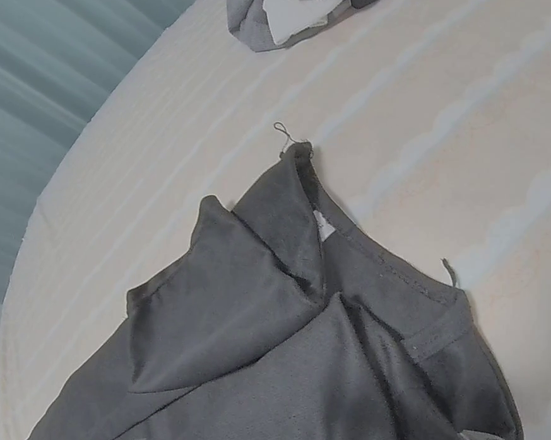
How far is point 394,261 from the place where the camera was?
0.16 meters

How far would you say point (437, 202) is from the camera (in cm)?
16.4

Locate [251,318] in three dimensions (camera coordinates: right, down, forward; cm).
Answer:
(-1.5, 5.7, 18.7)

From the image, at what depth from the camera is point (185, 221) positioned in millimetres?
317

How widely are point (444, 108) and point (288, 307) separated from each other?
0.16 m

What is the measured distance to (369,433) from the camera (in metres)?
0.12

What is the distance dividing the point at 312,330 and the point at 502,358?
0.09 meters

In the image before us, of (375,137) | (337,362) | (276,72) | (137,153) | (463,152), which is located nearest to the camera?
(337,362)

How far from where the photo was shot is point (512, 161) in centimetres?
14.7

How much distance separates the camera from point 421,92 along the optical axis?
20.9 centimetres

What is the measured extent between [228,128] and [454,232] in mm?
266

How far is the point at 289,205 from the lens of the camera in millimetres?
211

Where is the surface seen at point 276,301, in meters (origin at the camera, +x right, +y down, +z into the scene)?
(0.000, 0.045, 0.181)

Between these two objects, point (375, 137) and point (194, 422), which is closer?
point (194, 422)

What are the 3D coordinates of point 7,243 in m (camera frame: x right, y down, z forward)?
(-1.694, 0.081, 1.752)

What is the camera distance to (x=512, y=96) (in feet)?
0.54

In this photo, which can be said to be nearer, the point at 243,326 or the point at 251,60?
the point at 243,326

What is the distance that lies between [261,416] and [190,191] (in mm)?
242

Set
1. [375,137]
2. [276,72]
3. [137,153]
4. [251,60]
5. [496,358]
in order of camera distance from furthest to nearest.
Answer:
[137,153] → [251,60] → [276,72] → [375,137] → [496,358]

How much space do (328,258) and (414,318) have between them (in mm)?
60

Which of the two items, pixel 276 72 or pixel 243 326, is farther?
pixel 276 72

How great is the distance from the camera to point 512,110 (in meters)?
0.16

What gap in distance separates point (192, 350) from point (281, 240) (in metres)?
0.09
